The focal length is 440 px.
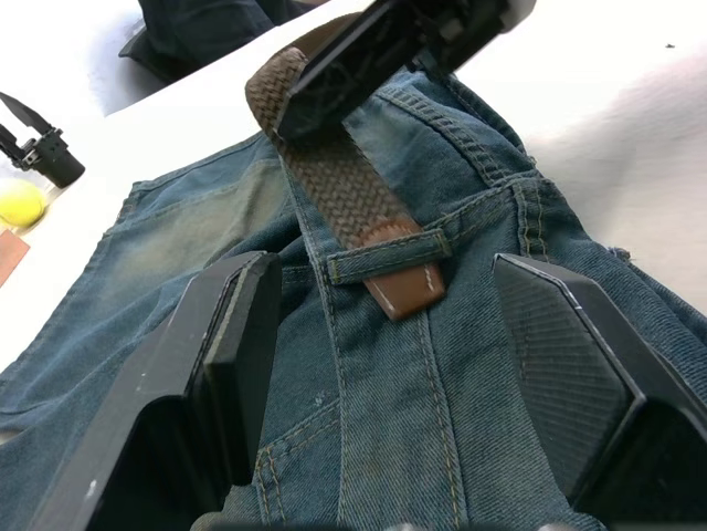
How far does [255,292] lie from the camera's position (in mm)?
73

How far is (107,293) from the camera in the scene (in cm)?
36.5

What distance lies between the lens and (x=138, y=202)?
47.7 cm

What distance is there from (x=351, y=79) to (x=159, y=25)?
2.794 ft

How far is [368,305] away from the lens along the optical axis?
198 millimetres

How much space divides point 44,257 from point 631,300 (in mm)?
591

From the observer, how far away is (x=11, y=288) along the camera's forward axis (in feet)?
1.610

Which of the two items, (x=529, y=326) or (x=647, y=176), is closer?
(x=529, y=326)

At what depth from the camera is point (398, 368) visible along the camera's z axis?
17.6 cm

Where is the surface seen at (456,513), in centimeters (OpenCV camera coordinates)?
(3.3, 7.9, 13.4)

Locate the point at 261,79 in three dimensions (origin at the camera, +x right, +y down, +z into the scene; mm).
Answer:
(-47, -94, 221)

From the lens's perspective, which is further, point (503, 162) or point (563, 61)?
point (563, 61)

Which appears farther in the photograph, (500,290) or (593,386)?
(500,290)

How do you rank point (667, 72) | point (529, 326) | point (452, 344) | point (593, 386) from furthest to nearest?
point (667, 72), point (452, 344), point (529, 326), point (593, 386)

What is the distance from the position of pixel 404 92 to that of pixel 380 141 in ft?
0.124

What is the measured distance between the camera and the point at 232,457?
0.065 m

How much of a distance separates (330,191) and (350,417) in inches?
4.22

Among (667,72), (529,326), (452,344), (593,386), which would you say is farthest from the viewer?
(667,72)

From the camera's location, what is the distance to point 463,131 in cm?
23.3

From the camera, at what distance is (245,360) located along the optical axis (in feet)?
0.212

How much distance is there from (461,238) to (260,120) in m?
0.122

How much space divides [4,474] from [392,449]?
0.798 ft

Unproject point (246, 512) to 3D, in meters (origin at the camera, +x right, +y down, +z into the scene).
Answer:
(-0.043, 0.101, 0.172)
